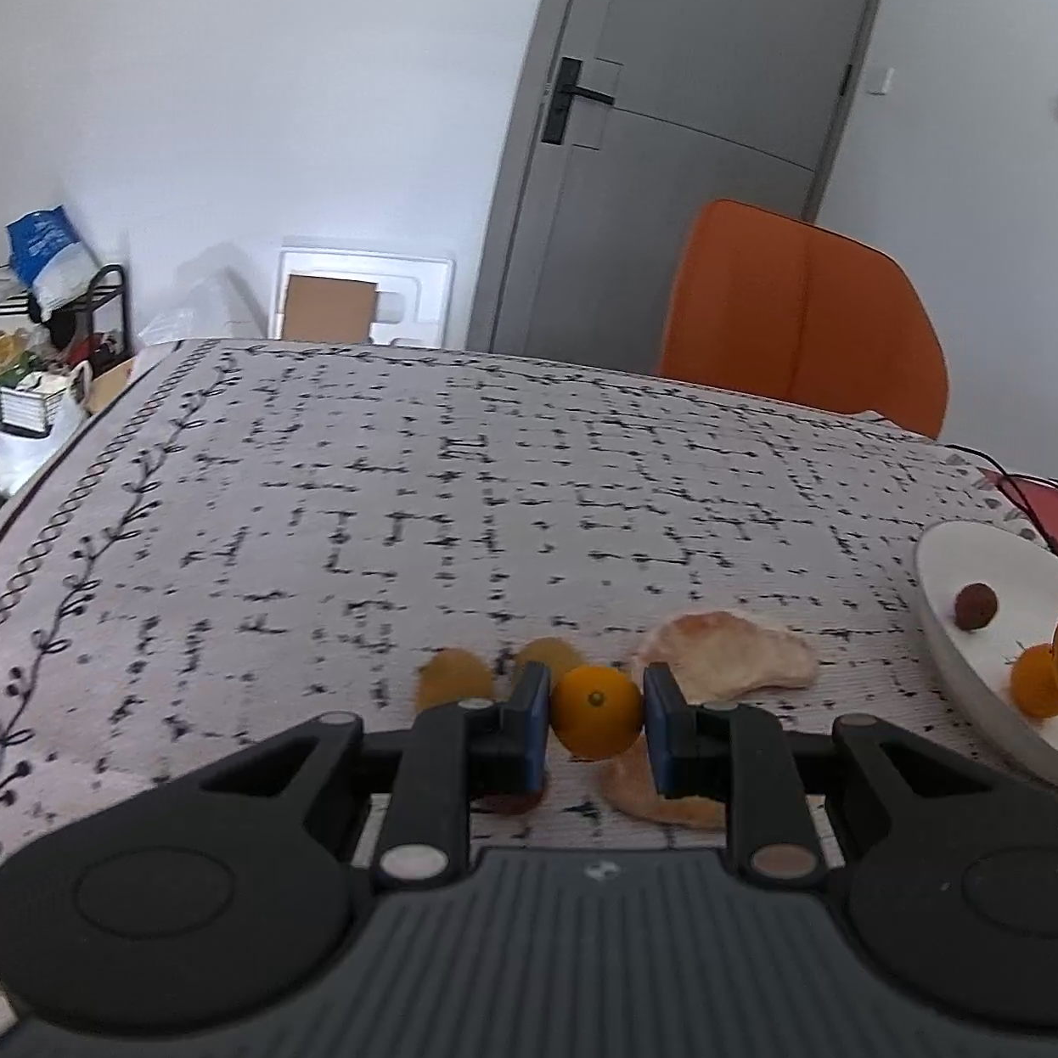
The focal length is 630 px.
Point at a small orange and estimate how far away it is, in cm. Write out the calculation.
Location: (594, 702)
Opposite edges: (596, 666), (596, 760)
Apparent size = 760 − 666 = 94 px
Actual size ≈ 2.0 cm
Distance from the camera = focal length × actual size / apparent size = 630 × 2.0 / 94 = 13.4 cm
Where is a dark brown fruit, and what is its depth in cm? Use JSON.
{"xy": [976, 603], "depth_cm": 28.5}
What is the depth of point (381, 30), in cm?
108.3
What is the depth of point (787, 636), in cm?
24.6
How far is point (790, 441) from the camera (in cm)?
44.5
